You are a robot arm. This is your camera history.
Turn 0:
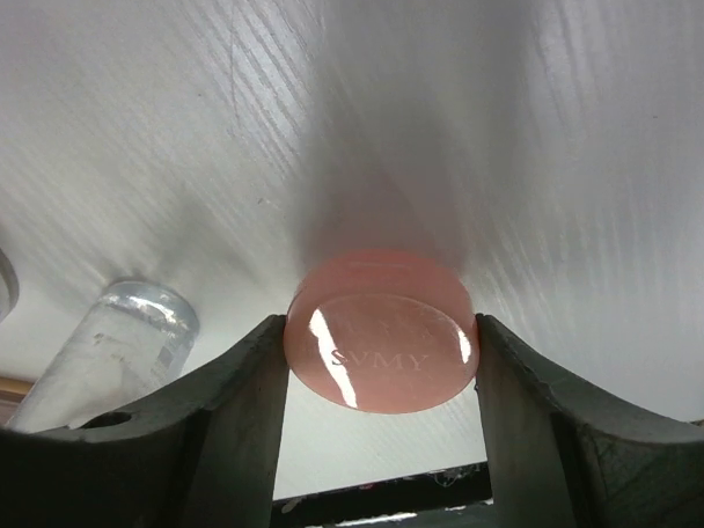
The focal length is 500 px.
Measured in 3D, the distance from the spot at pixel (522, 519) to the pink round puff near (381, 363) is 5.4 centimeters.
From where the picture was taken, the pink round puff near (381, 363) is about 13.5 centimeters away.
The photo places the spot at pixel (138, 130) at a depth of 13.7 centimeters.
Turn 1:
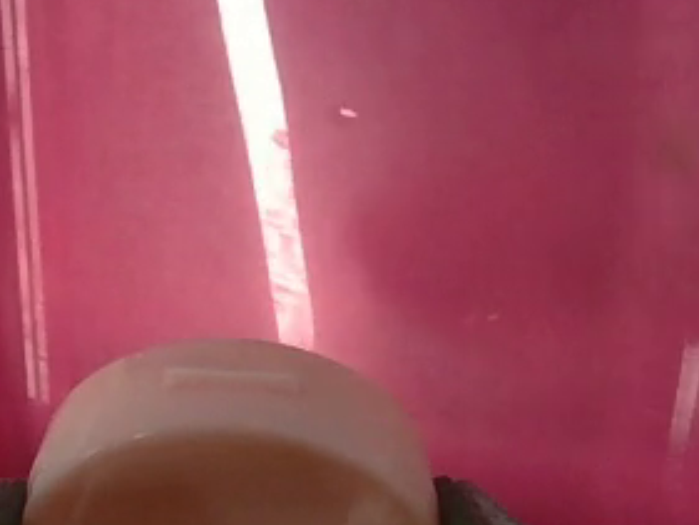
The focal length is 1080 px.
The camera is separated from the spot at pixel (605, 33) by 19.9 centimeters.
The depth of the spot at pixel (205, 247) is 22.8 centimeters.
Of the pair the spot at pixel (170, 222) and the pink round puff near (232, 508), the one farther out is the spot at pixel (170, 222).
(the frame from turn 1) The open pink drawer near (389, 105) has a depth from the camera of 21.2 centimeters.
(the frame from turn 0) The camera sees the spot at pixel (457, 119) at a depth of 12.4 centimeters.
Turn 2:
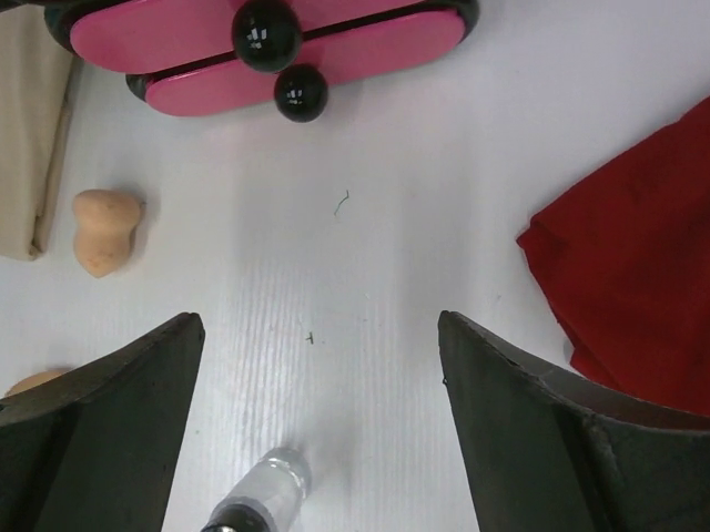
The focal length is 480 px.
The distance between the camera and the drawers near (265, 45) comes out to 19.8 centimeters.
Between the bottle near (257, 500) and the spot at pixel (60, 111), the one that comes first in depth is the bottle near (257, 500).
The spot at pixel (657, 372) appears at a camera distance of 24.3 centimeters.
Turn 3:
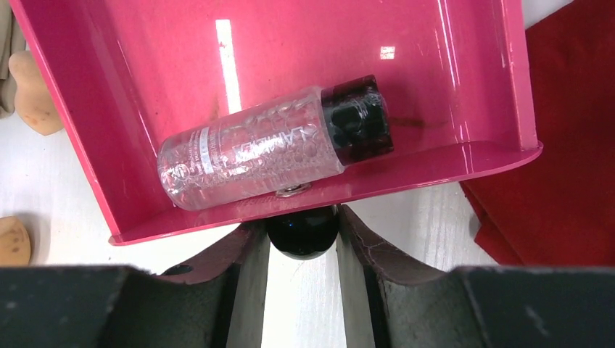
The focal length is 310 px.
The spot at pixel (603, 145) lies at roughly 13.1 centimeters from the camera.
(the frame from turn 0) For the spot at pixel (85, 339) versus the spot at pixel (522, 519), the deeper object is the spot at pixel (85, 339).
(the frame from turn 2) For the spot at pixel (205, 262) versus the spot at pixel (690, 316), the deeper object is the spot at pixel (205, 262).
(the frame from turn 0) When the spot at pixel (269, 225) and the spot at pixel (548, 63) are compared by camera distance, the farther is the spot at pixel (269, 225).
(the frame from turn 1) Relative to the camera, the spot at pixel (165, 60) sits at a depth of 22.0 centimeters.
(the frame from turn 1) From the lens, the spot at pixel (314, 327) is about 22.6 centimeters away.
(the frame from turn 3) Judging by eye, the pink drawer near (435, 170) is 10.3 centimeters from the camera.
